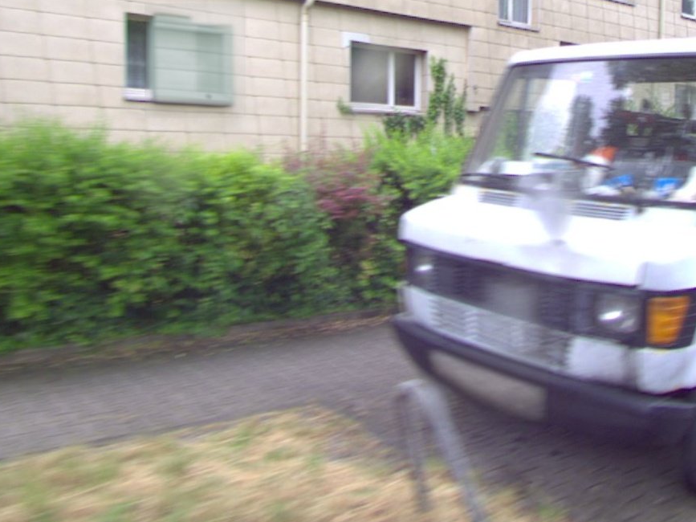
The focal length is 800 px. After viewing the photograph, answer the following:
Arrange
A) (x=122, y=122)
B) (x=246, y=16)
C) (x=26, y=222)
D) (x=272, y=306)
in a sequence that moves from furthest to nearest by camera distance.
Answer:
(x=246, y=16) → (x=122, y=122) → (x=272, y=306) → (x=26, y=222)

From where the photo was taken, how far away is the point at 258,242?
621cm

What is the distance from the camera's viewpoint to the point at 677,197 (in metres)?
3.35

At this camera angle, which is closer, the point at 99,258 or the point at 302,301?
the point at 99,258

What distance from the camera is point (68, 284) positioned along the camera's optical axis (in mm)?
5567

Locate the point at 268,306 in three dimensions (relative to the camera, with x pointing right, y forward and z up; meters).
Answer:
(-0.61, 6.49, -0.33)

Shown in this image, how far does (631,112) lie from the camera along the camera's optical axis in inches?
190

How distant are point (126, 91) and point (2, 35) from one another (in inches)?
65.3

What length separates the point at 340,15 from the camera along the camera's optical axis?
40.9 ft

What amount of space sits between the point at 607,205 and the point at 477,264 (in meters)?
0.71

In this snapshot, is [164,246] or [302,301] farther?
[302,301]

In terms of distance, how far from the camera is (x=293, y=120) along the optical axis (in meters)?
12.2

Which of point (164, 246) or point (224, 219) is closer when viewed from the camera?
point (164, 246)

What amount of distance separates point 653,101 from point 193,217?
3.24 meters

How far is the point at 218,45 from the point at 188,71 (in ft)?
2.04

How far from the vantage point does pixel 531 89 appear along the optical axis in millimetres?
5018

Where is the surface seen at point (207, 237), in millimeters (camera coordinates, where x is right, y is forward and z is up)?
(-997, 5932, 173)

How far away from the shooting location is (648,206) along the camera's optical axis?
11.3 ft

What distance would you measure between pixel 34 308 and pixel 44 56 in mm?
5634

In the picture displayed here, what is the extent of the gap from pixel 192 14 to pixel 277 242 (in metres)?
5.98

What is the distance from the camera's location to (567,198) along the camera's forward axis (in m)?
3.76

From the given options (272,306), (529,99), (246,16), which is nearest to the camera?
(529,99)

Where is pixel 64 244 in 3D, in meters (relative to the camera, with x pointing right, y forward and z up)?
(-1.77, 5.32, 0.11)
